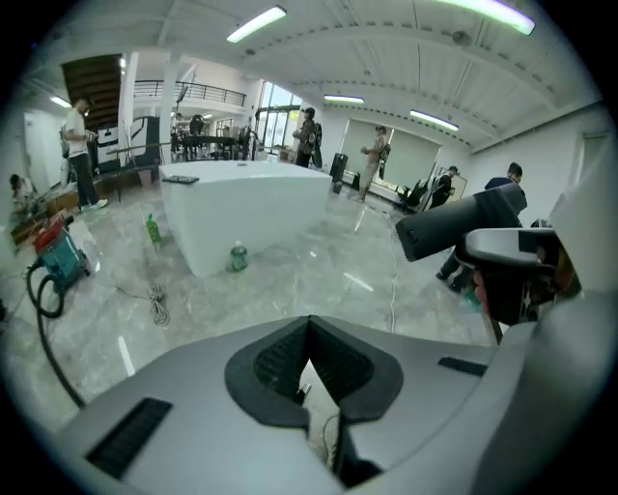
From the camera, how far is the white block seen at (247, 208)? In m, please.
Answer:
0.818
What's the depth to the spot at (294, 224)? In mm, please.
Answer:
1349
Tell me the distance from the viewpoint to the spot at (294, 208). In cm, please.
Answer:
120.8
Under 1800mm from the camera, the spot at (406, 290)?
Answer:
yes
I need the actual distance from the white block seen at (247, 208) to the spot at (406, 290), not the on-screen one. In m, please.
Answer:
1.405
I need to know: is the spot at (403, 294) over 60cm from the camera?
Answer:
yes
